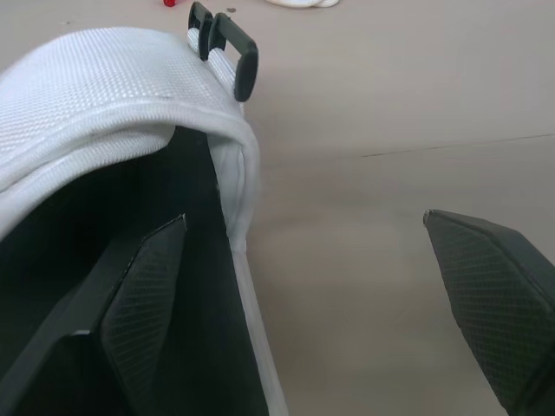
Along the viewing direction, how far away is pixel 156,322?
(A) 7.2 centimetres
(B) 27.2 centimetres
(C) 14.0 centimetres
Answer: A
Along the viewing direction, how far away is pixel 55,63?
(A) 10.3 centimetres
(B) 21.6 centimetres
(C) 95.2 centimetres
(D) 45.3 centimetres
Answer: A
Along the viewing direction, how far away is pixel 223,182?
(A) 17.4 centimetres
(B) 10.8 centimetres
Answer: B
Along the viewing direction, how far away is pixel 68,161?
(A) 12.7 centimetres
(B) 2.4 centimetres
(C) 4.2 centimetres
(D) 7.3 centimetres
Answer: D
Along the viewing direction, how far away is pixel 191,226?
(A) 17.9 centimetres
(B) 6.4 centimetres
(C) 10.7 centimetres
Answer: C
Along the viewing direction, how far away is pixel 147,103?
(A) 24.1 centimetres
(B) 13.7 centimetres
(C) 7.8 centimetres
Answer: C
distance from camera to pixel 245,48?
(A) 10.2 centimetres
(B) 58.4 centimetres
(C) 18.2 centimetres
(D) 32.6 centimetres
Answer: A
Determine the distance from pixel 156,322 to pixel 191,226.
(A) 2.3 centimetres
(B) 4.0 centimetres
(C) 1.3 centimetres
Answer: B
